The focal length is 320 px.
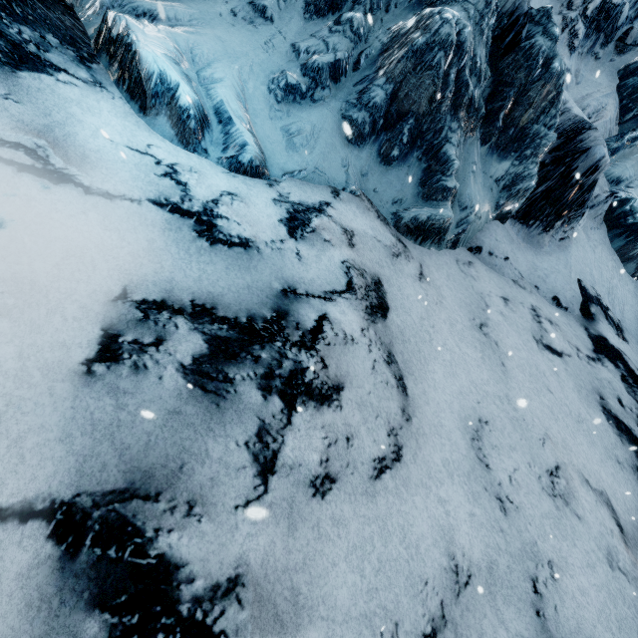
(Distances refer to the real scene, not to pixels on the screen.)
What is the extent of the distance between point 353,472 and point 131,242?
3733 mm

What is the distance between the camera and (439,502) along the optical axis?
3910 mm

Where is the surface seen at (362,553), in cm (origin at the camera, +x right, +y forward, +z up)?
(42, 308, -227)

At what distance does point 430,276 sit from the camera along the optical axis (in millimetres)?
6934

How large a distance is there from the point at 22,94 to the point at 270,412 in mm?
5101

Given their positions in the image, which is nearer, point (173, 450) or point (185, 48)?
point (173, 450)

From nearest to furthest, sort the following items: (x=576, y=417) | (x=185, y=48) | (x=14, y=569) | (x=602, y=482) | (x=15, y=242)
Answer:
1. (x=14, y=569)
2. (x=15, y=242)
3. (x=185, y=48)
4. (x=602, y=482)
5. (x=576, y=417)

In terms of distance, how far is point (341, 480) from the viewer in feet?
10.8

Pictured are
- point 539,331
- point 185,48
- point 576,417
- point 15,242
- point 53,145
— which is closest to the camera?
point 15,242

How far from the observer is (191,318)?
141 inches

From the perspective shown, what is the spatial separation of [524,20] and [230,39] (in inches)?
270

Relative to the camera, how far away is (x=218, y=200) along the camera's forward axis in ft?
15.6

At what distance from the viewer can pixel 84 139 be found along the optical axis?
4.29 m

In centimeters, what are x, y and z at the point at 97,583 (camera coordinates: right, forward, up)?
(-153, 221, -183)

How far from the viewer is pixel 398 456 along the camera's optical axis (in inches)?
154

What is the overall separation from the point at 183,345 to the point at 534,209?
10948 millimetres

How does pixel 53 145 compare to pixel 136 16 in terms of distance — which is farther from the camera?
pixel 136 16

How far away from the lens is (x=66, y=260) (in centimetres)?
343

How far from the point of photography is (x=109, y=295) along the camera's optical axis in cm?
342

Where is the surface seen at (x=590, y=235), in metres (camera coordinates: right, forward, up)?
(10.39, 12.20, 3.18)

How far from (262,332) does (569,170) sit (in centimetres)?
1039

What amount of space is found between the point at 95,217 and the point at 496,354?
715cm
